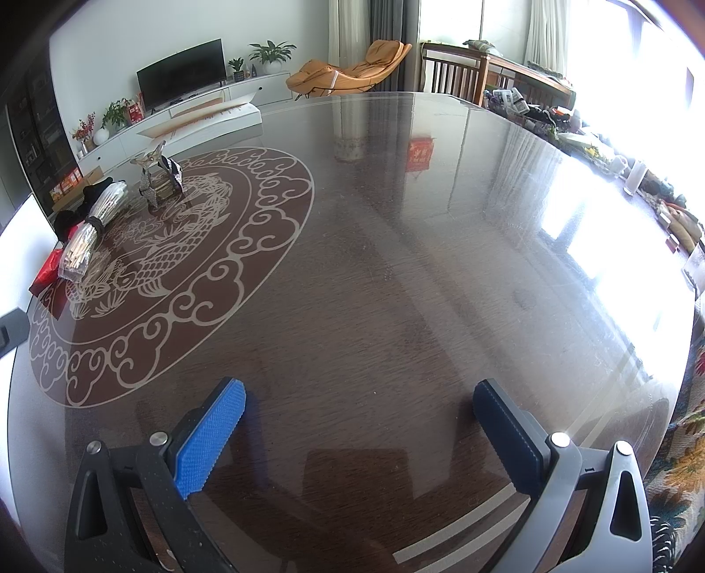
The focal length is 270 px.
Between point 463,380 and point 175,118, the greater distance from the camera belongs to point 175,118.
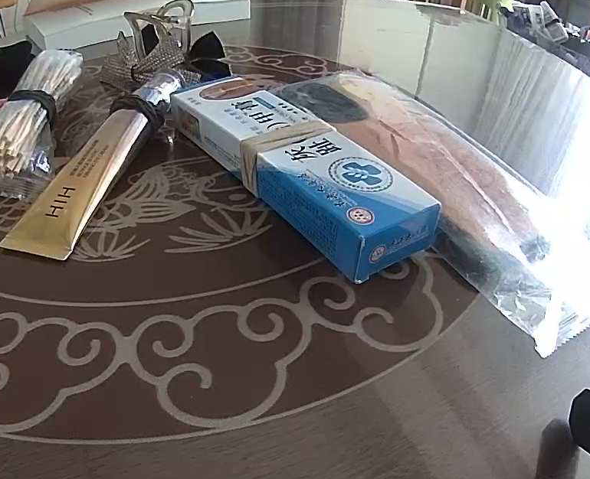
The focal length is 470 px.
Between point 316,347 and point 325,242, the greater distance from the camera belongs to point 325,242.
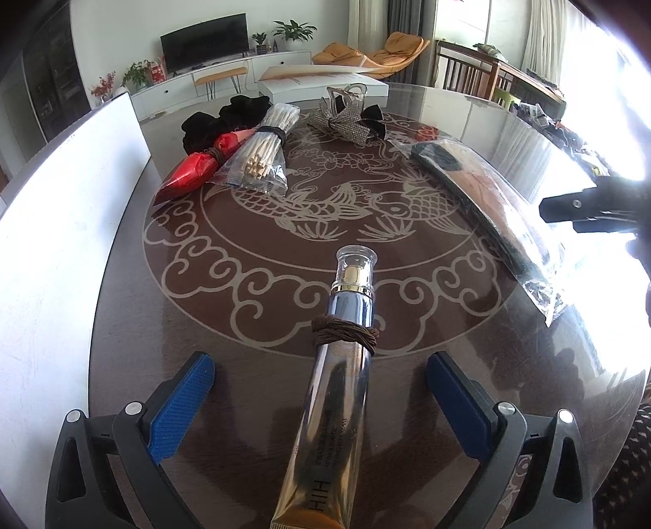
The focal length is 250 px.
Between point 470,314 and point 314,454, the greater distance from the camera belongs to point 470,314.
